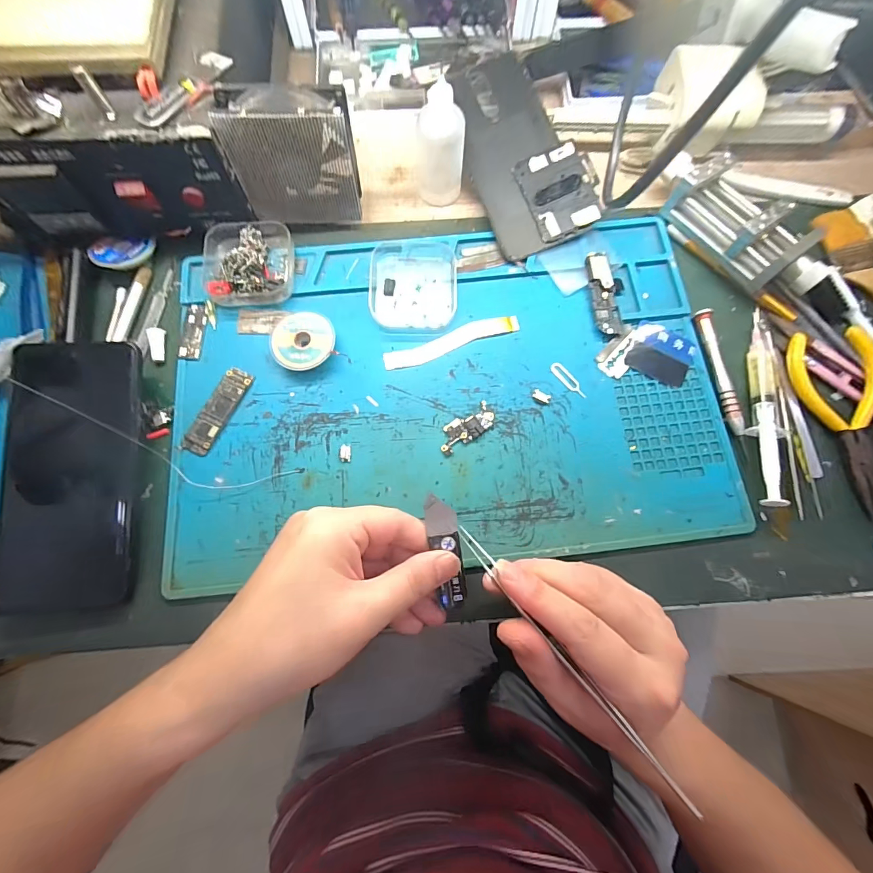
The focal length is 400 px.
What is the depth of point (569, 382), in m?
0.286
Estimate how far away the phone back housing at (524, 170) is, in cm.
31.8
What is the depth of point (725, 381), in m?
0.282
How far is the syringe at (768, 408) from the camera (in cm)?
27.6
